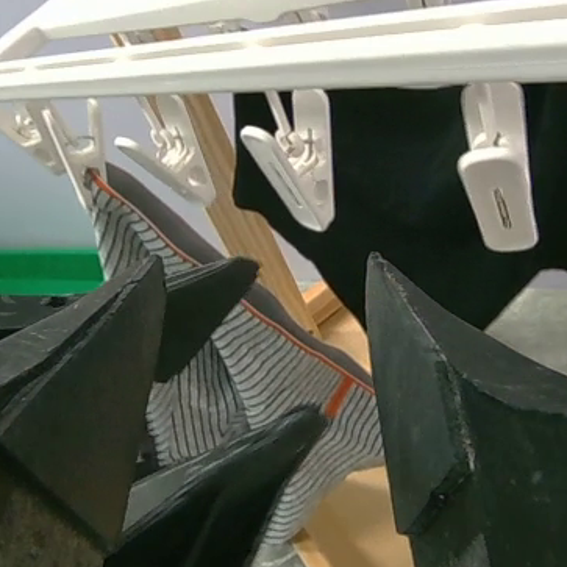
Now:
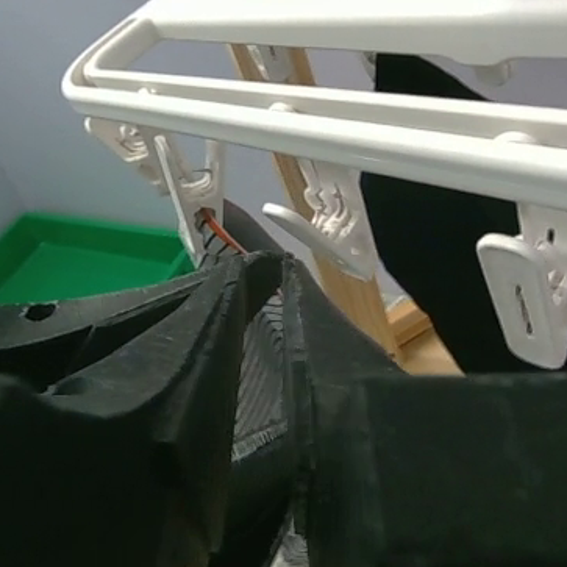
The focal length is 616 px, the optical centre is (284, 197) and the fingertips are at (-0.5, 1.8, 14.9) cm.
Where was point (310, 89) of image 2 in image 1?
[143, 46]
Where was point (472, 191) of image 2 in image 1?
[242, 91]
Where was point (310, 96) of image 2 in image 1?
[143, 51]
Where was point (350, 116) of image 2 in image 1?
[166, 55]
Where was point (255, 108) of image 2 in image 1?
[104, 64]
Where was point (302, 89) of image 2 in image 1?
[141, 47]
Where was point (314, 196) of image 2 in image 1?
[157, 135]
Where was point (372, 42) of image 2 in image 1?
[200, 15]
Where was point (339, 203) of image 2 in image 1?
[179, 143]
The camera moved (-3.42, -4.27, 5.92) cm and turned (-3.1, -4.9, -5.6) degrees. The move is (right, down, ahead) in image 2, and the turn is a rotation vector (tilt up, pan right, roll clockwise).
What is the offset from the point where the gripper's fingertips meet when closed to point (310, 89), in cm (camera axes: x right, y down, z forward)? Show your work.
Same point in image 1: (143, 46)
Lens distortion: small
With the camera's turn undone = (143, 46) rotated by (3.1, 4.9, 5.6) degrees = (213, 2)
Disparity in x = 213 - 310 = -97 px
Pixels from centre = 213 - 284 = -71 px
Depth = (focal length * move right - pixels from centre * move ahead) / disparity = (616 * (-3.42) - (-71) * 5.92) / (-97) = (-2106.72 - (-420.32)) / (-97) = -1686.4 / (-97) = 17.4 cm
Right of the camera = (x - centre x) * depth / focal length = (310 - 284) * 17.4 / 616 = 0.7 cm
Down from the camera = (y - centre y) * depth / focal length = (89 - 197) * 17.4 / 616 = -3.1 cm
From the fingertips = (right, down, depth) - fingertips = (0.7, -3.1, 17.4) - (-0.5, 1.8, 14.9) = (1.2, -4.9, 2.5) cm
If I closed now, would that point be between the fingertips? no
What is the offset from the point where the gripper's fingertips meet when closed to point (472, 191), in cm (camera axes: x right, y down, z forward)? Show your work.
Same point in image 1: (242, 91)
Lens distortion: small
With the camera's turn undone = (242, 91) rotated by (3.1, 4.9, 5.6) degrees = (307, 55)
Disparity in x = 307 - 472 = -165 px
Pixels from centre = 307 - 284 = 23 px
Depth = (focal length * move right - pixels from centre * move ahead) / disparity = (616 * (-3.42) - 23 * 5.92) / (-165) = (-2106.72 - 136.16) / (-165) = -2242.88 / (-165) = 13.6 cm
Right of the camera = (x - centre x) * depth / focal length = (472 - 284) * 13.6 / 616 = 4.2 cm
Down from the camera = (y - centre y) * depth / focal length = (191 - 197) * 13.6 / 616 = -0.1 cm
From the fingertips = (right, down, depth) - fingertips = (4.2, -0.1, 13.6) - (-0.5, 1.8, 14.9) = (4.7, -1.9, -1.3) cm
If I closed now, would that point be between the fingertips? no
